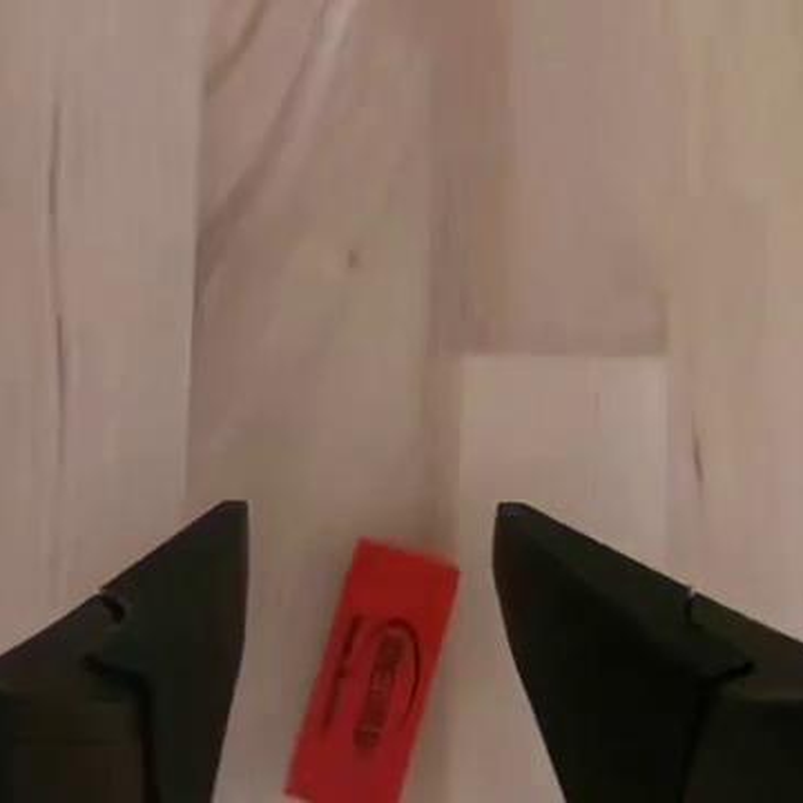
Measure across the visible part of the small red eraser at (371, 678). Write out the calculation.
True size ≈ 1.9 cm
Edges: (322, 664), (427, 694)
Size in the image = √((427 − 322)² + (694 − 664)²) = 109 px
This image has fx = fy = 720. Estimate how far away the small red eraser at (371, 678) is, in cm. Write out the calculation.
Distance from the camera = focal length × true size ÷ size in the image = 720 × 1.9 ÷ 109 = 12.6 cm
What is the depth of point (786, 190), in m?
0.141
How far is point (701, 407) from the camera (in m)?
0.136
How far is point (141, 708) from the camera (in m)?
0.058
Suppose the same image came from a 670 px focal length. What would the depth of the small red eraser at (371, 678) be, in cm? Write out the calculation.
Distance from the camera = focal length × true size ÷ size in the image = 670 × 1.9 ÷ 109 = 11.7 cm
